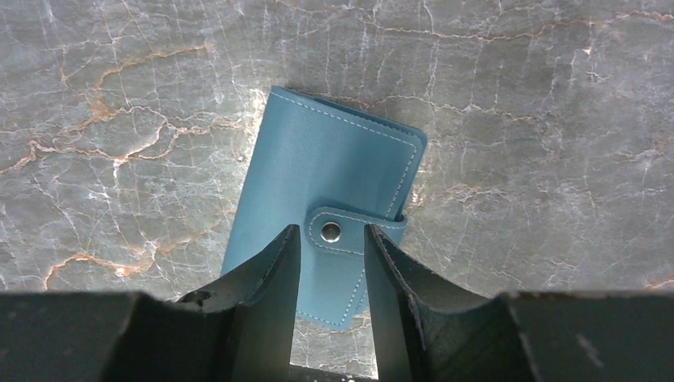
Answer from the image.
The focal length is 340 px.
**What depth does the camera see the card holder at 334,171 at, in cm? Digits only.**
15.8

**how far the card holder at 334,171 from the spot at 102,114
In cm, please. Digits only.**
12.7

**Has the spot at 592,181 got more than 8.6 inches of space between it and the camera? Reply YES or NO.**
NO.

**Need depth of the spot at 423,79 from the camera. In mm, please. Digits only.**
161

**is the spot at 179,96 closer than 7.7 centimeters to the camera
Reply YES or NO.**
NO.

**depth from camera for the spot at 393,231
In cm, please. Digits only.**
16.2

